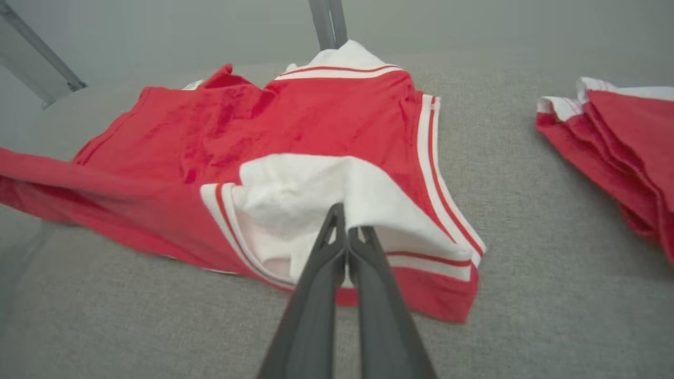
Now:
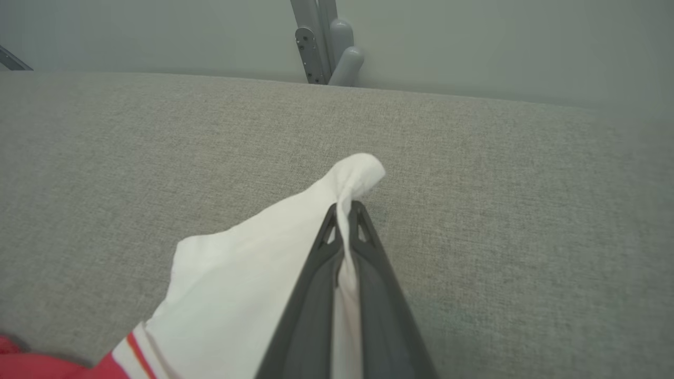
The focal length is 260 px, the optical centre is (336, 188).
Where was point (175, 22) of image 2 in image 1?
[243, 56]
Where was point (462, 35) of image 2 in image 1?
[441, 40]
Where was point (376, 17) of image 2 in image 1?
[382, 36]
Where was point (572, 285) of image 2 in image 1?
[487, 85]
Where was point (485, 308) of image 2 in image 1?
[444, 95]
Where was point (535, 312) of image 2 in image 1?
[469, 93]
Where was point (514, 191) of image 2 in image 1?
[458, 64]
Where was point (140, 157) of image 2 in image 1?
[263, 80]
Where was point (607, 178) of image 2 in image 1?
[509, 56]
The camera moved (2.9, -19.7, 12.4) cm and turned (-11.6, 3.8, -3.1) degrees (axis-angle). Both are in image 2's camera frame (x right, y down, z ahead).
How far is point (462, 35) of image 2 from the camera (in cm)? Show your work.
Same point in image 1: (441, 40)
Lens distortion: small
Corrected for the turn = (441, 40) rotated by (11.6, -3.8, 3.1) degrees = (446, -28)
Shift in y = -28 - 35 = -63 px
Pixels from centre = -28 - 188 = -216 px
Depth = (focal length * move down - pixels from centre * move ahead) / shift = (260 * (-19.7) - (-216) * 12.4) / (-63) = (-5122 - (-2678.4)) / (-63) = -2443.6 / (-63) = 38.8 cm
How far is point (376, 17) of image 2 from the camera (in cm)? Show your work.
Same point in image 1: (382, 36)
Lens distortion: small
Corrected for the turn = (382, 36) rotated by (11.6, -3.8, 3.1) degrees = (381, -40)
Shift in y = -40 - 17 = -57 px
Pixels from centre = -40 - 188 = -228 px
Depth = (focal length * move down - pixels from centre * move ahead) / shift = (260 * (-19.7) - (-228) * 12.4) / (-57) = (-5122 - (-2827.2)) / (-57) = -2294.8 / (-57) = 40.3 cm
